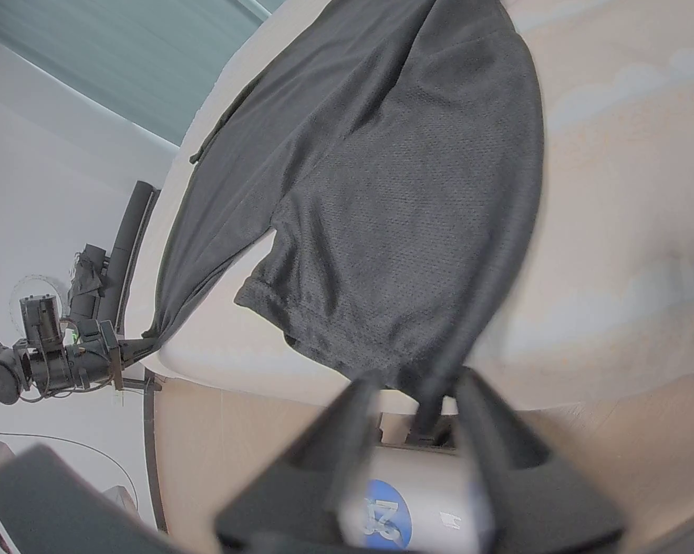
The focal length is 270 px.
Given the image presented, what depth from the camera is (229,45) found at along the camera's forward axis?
4.465 ft

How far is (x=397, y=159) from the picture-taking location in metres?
0.123

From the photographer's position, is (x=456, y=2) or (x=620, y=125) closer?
(x=620, y=125)

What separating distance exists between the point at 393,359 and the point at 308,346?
0.200 feet

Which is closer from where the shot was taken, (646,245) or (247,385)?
(646,245)

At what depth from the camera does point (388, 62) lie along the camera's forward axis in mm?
141

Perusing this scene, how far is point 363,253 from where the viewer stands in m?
0.132

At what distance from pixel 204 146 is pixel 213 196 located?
22.8 cm

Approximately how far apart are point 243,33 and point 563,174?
6.712ft

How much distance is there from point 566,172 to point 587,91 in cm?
4.2

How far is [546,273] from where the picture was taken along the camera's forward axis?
75 millimetres

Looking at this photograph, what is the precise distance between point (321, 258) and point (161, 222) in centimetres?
73.7

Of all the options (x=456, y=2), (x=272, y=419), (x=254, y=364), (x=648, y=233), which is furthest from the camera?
(x=272, y=419)

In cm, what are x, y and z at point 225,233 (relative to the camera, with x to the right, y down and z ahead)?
(-11.3, -3.7, 24.6)

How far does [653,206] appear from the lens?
50 mm

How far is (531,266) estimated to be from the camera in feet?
0.258

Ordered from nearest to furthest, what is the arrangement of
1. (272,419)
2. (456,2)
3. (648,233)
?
(648,233) < (456,2) < (272,419)

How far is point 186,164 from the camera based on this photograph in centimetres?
69.2

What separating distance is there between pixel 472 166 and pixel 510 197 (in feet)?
0.073

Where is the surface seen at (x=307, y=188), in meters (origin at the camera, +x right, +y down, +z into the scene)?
(-0.026, -0.055, 0.169)

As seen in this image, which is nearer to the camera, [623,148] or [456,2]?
[623,148]

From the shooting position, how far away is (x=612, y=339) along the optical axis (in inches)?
2.45

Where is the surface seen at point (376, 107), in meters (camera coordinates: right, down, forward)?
(0.015, -0.105, 0.149)
